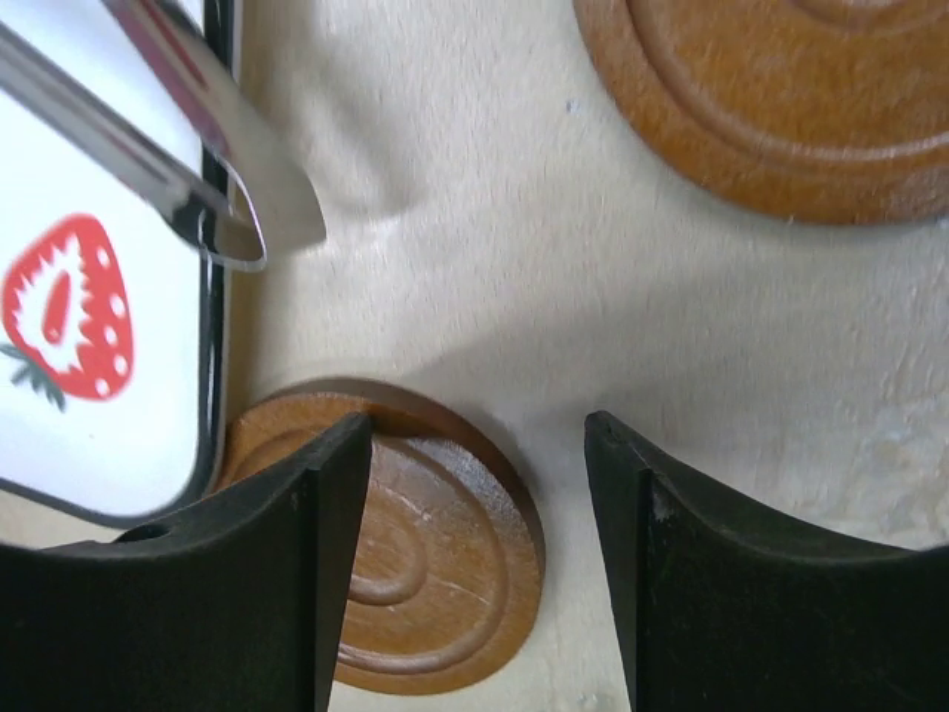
which way does the brown saucer @ (450, 556) need to move to get to the strawberry tray @ (113, 310)? left or right?
a) left
b) right
a
The brown saucer @ (450, 556) is the goal: which vertical direction on screen gets the strawberry tray @ (113, 310) there?
a) up
b) down
b
